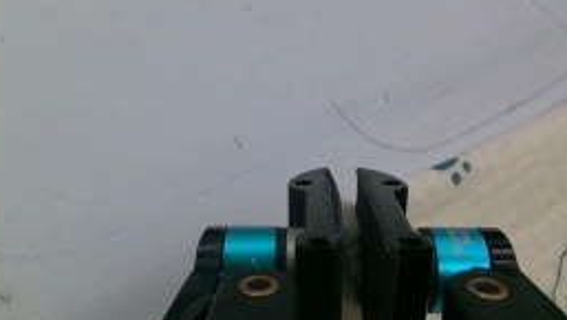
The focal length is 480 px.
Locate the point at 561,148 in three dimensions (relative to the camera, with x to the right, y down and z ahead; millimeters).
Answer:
(103, -4, 175)

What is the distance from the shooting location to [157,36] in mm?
192

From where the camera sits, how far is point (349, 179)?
16.9 centimetres

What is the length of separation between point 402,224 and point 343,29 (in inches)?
5.86

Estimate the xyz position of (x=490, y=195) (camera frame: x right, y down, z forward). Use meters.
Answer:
(0.071, 0.012, 0.162)

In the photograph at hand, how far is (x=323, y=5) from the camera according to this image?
0.221 m

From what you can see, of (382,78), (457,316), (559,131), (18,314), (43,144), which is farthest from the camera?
(382,78)

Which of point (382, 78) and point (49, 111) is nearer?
point (49, 111)

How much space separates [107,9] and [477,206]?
15.9 cm

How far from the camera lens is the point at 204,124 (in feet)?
0.563

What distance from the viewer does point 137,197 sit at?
151 mm

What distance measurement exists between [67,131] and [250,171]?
6.2 centimetres

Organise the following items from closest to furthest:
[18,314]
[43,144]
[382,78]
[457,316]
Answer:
[457,316]
[18,314]
[43,144]
[382,78]

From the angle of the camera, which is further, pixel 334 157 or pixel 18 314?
pixel 334 157

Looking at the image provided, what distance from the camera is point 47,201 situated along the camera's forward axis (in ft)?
0.475

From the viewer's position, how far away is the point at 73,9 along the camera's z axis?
19.2 centimetres

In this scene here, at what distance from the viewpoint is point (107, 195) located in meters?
0.150

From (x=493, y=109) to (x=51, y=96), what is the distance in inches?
6.78

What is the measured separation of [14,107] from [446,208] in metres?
0.146

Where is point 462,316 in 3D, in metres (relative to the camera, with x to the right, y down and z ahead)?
(0.024, 0.021, 0.063)

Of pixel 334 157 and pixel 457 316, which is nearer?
pixel 457 316

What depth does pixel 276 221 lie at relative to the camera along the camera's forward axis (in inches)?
6.07

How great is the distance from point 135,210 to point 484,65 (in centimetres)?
16.5
